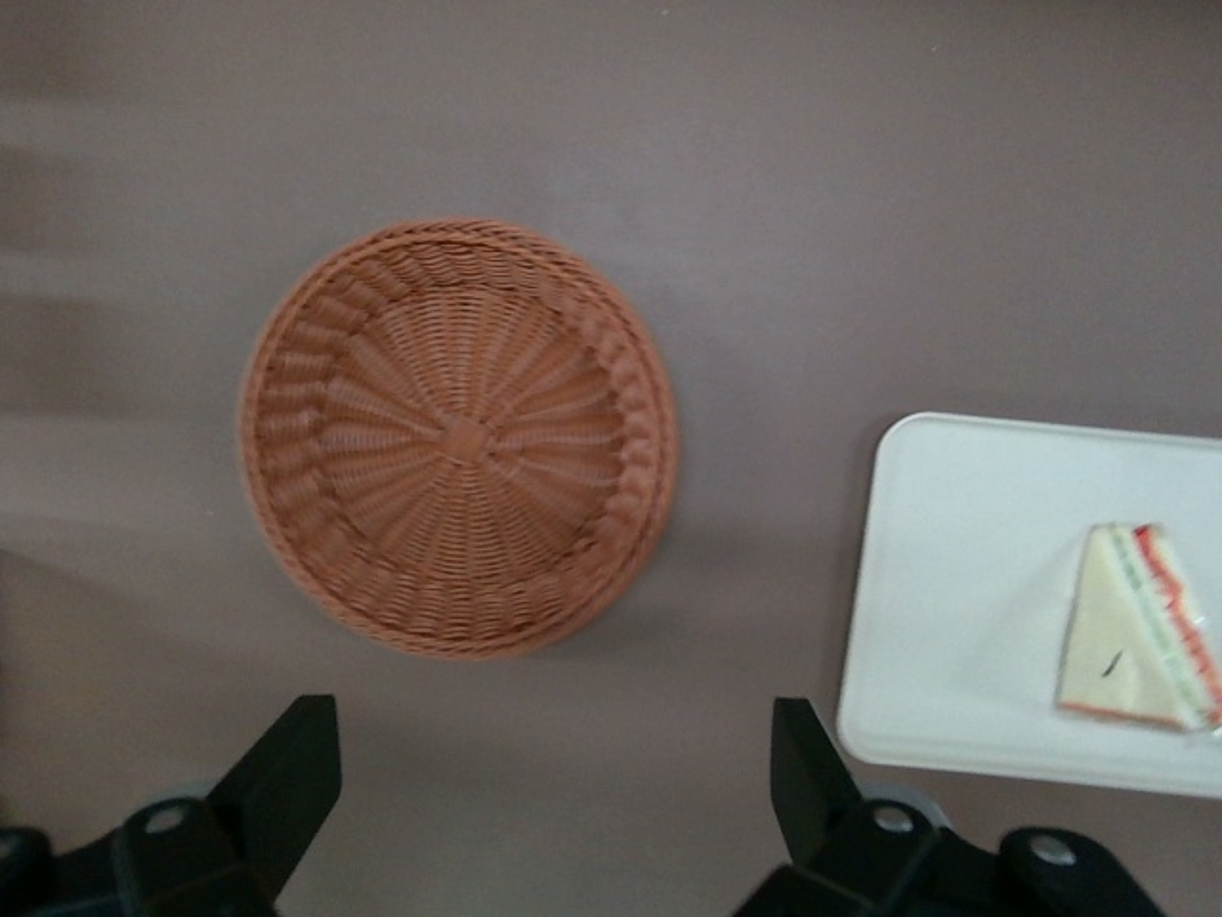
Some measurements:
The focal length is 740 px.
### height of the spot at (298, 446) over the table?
2.7 centimeters

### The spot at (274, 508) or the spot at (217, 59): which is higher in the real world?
The spot at (274, 508)

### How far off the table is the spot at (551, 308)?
2.0 centimeters

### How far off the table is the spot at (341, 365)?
1.5 centimeters

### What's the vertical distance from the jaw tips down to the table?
38.3 centimeters

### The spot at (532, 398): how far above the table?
1.5 centimeters

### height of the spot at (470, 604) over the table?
2.6 centimeters

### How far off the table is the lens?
53.8 centimeters

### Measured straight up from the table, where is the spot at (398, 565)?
1.6 centimeters

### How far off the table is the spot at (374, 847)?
0.0 centimeters

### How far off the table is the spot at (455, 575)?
1.6 centimeters

